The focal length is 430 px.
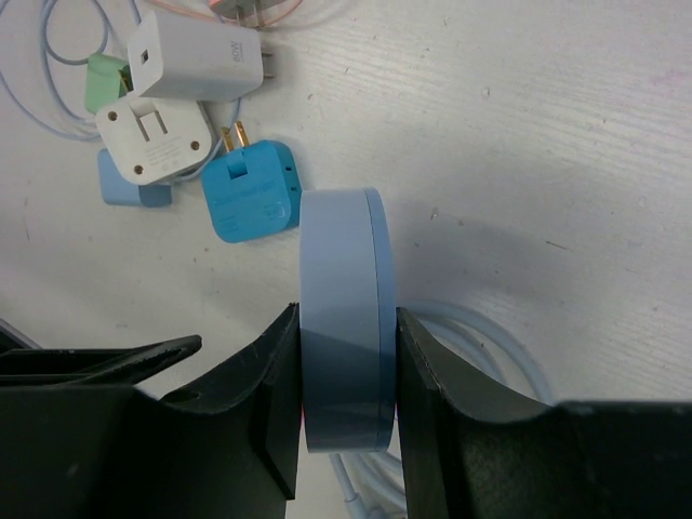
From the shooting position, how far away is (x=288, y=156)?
25.8cm

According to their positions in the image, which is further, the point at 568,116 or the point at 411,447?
the point at 568,116

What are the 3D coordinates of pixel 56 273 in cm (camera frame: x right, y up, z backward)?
(-28.3, -0.6, -39.9)

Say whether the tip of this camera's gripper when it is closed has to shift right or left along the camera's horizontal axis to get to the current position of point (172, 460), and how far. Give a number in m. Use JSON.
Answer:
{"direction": "left", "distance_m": 0.019}

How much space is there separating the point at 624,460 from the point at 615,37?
0.210m

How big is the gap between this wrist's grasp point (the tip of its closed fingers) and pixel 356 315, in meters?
0.029

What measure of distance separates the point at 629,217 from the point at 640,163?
2.4 centimetres

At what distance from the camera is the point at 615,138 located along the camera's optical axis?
18.9cm

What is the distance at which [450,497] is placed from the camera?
0.226 ft

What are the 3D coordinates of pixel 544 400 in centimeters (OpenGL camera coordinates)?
(10.1, -7.2, -22.5)

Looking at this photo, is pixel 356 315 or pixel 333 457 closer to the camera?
pixel 356 315

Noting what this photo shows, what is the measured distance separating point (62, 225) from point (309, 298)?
364 mm

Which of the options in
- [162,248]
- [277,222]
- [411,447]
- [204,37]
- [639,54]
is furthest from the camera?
[162,248]

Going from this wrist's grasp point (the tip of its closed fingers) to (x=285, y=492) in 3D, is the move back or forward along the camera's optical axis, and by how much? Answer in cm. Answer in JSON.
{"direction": "back", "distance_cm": 4.7}

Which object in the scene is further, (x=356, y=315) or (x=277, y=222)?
(x=277, y=222)

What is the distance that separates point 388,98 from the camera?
23.0 cm

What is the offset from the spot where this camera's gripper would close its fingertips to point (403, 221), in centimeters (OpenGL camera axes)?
(2.9, 4.3, -9.0)

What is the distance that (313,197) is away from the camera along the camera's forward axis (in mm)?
145

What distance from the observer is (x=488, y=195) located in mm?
217

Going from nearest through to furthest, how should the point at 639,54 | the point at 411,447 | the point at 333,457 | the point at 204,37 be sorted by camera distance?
1. the point at 411,447
2. the point at 639,54
3. the point at 204,37
4. the point at 333,457

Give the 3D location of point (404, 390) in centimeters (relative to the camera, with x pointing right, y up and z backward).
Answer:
(1.4, -3.4, -11.6)

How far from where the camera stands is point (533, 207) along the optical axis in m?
0.209

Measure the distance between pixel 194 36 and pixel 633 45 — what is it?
0.203 meters

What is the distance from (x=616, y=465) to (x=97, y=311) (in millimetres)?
434

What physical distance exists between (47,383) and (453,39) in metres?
0.232

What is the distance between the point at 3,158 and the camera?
1.309 ft

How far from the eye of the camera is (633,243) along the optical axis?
0.637 feet
